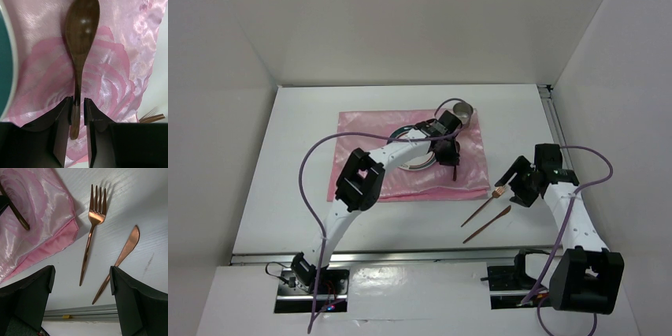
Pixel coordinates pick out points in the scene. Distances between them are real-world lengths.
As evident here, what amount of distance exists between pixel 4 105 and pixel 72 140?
10.3 centimetres

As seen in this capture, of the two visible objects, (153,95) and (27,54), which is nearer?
(27,54)

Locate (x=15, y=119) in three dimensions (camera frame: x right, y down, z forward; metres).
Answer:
(-0.069, 0.035, 0.135)

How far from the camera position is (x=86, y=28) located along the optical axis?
114 millimetres

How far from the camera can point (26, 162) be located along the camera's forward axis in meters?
0.052

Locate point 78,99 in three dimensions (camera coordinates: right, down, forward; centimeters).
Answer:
(-0.6, 1.7, 15.1)

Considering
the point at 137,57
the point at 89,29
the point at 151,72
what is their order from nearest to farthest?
the point at 89,29
the point at 137,57
the point at 151,72

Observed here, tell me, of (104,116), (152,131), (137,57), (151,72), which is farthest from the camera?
(151,72)

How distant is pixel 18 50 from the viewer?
4.26 inches

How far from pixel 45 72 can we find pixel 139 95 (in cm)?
14.2

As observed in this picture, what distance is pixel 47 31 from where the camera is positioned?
0.363 feet

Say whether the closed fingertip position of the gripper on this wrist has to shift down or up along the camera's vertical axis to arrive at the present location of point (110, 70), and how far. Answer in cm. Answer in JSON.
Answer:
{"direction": "up", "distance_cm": 3.4}

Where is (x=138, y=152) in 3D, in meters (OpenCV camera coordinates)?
(0.012, 0.015, 0.030)

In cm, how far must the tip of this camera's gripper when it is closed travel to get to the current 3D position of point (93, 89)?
2.6

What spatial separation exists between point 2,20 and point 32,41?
2.7 cm

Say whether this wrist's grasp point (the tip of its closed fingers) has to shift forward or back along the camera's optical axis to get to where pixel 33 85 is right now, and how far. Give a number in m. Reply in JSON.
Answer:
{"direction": "back", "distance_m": 0.023}

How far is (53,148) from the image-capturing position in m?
0.078

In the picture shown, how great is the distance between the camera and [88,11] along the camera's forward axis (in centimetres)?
10.8

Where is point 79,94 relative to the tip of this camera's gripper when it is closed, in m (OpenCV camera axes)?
(0.002, -0.006, 0.000)

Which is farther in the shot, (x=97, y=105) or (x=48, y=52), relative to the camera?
(x=97, y=105)

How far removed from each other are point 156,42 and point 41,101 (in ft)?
0.528

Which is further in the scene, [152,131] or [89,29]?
[89,29]

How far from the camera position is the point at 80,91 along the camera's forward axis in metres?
0.149

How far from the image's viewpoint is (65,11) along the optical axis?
11.0 cm

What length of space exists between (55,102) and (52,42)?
2.53 inches

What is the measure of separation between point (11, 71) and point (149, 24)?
15.0 centimetres

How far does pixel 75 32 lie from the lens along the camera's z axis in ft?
0.369
